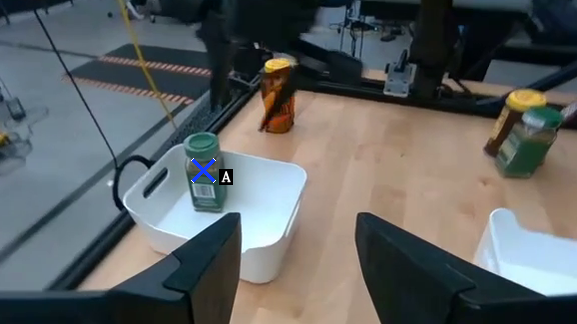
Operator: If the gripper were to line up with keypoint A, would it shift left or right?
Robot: left
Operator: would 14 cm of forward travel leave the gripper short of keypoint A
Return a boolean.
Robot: true
